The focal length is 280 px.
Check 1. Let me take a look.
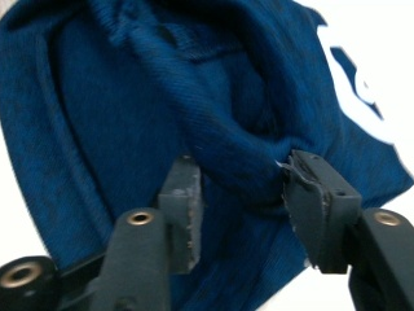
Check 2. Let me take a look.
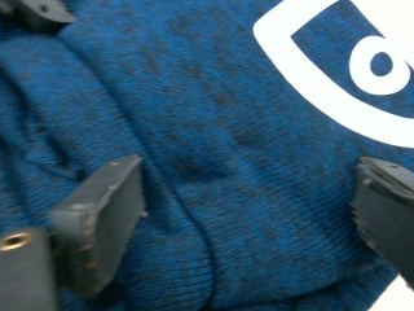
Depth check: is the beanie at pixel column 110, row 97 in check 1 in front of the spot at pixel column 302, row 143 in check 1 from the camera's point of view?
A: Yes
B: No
B
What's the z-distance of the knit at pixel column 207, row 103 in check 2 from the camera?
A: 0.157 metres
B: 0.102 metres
B
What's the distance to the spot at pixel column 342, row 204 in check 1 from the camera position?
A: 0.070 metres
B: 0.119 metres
A
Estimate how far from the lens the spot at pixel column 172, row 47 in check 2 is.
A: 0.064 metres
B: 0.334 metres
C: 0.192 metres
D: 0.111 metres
D
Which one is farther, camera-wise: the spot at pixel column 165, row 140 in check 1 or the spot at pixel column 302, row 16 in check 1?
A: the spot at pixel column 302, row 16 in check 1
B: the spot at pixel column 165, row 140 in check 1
B
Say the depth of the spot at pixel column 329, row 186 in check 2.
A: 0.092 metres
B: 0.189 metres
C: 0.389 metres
A
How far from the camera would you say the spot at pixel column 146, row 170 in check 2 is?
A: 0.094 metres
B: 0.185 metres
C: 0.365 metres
A
